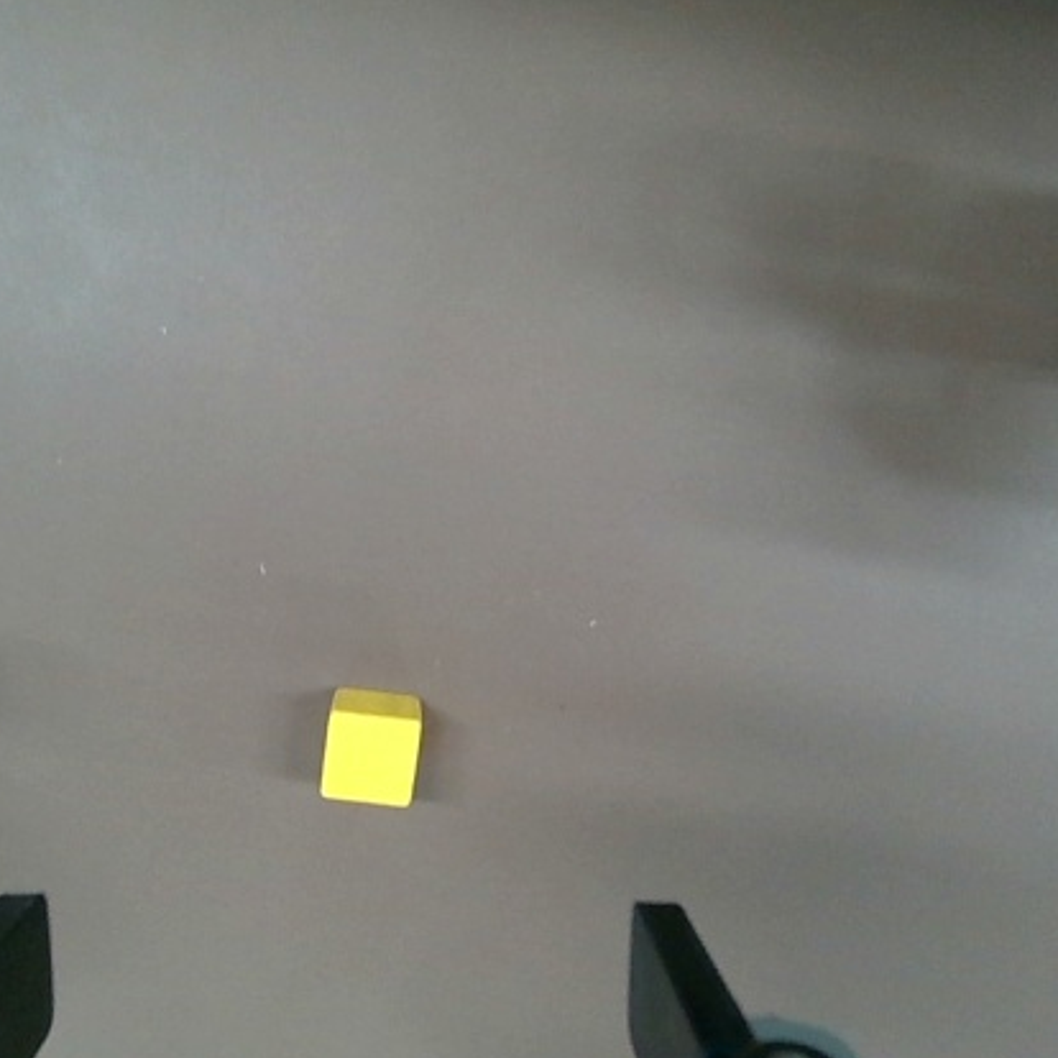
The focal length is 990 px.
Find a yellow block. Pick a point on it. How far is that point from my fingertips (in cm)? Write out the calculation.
Where the fingertips would meet: pixel (350, 926), depth ≈ 16.4 cm
Yellow block: pixel (371, 747), depth ≈ 52.8 cm
Ahead = object depth - fingertip depth = 52.8 - 16.4 = 36.4 cm
Right of the fingertips ≈ -1.2 cm
Down from the fingertips ≈ 3.7 cm
Total distance = √(ahead² + right² + down²) = √(36.4² + (-1.2)² + 3.7²) = 36.6 cm
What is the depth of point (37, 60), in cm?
52.8
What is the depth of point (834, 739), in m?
0.57
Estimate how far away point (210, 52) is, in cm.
52.6
